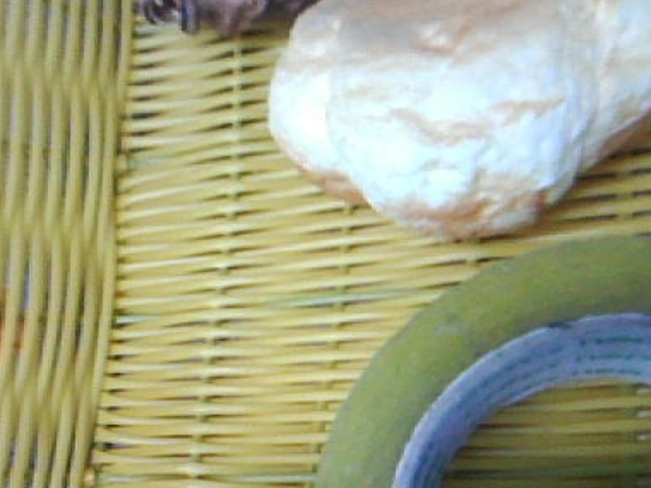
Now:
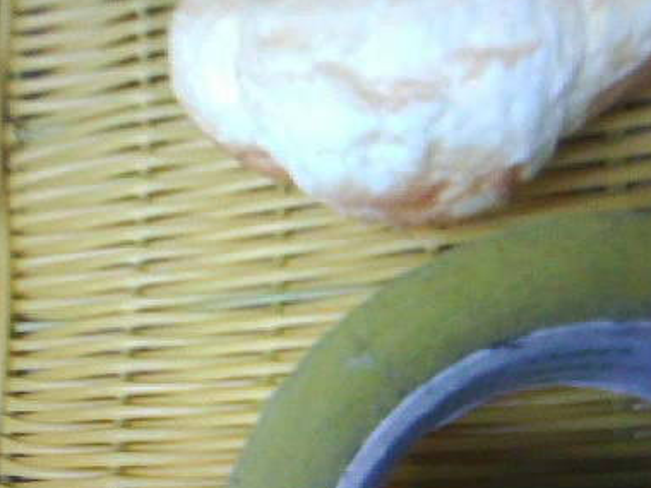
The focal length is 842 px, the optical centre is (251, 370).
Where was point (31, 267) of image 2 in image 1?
[132, 271]
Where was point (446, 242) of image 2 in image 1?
[484, 255]
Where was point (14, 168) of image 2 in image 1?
[122, 190]
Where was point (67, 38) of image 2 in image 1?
[173, 88]
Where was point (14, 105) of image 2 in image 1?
[126, 140]
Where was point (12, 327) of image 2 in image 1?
[114, 320]
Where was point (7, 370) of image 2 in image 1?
[108, 355]
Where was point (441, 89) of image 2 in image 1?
[487, 131]
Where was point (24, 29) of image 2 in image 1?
[138, 80]
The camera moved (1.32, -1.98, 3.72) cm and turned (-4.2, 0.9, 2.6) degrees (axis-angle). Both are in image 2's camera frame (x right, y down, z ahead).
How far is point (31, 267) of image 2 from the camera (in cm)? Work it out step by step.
Same point in image 1: (132, 271)
Lens distortion: small
Without the rotation = (132, 271) rotated by (4.2, -0.9, -2.6) degrees = (111, 213)
Disparity in x = 111 − 31 = 80 px
Pixels from centre = 111 − 251 = -140 px
Depth = (focal length × move right − pixels from centre × move ahead) ÷ disparity = (842 × 1.32 − (-140) × 3.72) ÷ 80 = (1111.44 − (-520.8)) ÷ 80 = 1632.24 ÷ 80 = 20.4 cm
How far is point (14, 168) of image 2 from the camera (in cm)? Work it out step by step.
Same point in image 1: (122, 190)
Lens distortion: small
Without the rotation = (122, 190) rotated by (4.2, -0.9, -2.6) degrees = (96, 130)
Disparity in x = 96 − 14 = 82 px
Pixels from centre = 96 − 251 = -155 px
Depth = (focal length × move right − pixels from centre × move ahead) ÷ disparity = (842 × 1.32 − (-155) × 3.72) ÷ 82 = (1111.44 − (-576.6)) ÷ 82 = 1688.04 ÷ 82 = 20.6 cm
